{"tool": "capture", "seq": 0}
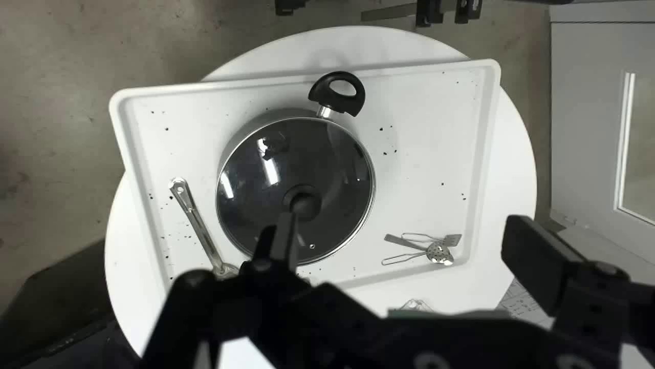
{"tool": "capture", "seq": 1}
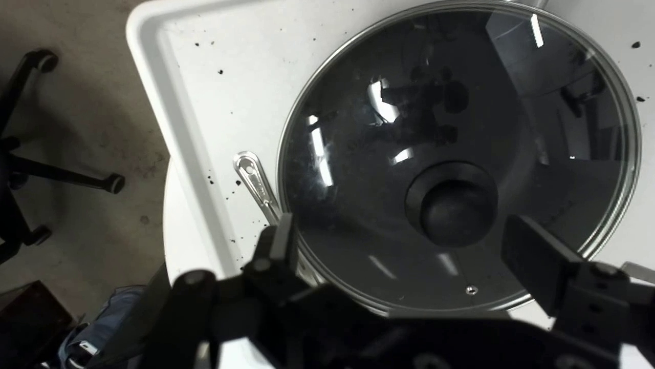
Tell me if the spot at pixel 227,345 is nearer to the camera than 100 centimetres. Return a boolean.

true

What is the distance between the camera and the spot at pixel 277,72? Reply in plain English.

Around 37.8 centimetres.

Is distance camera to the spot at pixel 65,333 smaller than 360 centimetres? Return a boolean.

true

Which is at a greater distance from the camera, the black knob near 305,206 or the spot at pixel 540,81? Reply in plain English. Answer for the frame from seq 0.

The spot at pixel 540,81 is the farther one.

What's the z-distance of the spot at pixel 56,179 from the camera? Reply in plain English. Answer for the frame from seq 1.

It's about 125.6 centimetres away.

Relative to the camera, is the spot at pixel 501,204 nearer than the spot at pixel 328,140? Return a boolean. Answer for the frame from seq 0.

false

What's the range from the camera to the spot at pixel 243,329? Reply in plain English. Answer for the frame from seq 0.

Somewhere near 11.3 centimetres.

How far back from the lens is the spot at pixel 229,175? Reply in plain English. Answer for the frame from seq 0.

Somewhere near 56.7 centimetres.

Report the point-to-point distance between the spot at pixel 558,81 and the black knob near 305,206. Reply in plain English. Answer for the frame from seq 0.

~149.9 centimetres

